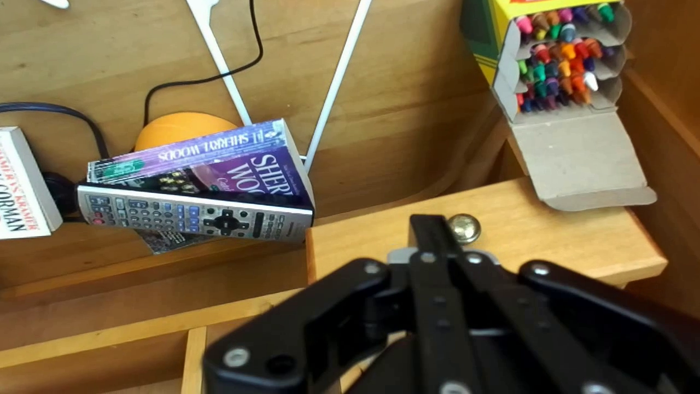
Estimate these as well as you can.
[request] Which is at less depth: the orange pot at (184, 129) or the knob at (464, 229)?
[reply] the knob
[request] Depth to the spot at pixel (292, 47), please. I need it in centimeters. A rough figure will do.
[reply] Close to 34 centimeters.
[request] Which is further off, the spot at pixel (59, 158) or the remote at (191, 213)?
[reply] That would be the spot at pixel (59, 158).
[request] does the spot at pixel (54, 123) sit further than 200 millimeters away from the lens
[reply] yep
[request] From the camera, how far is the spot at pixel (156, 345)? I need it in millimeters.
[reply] It's roughly 396 millimeters from the lens.
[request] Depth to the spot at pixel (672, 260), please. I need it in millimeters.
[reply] 365 millimeters or so.
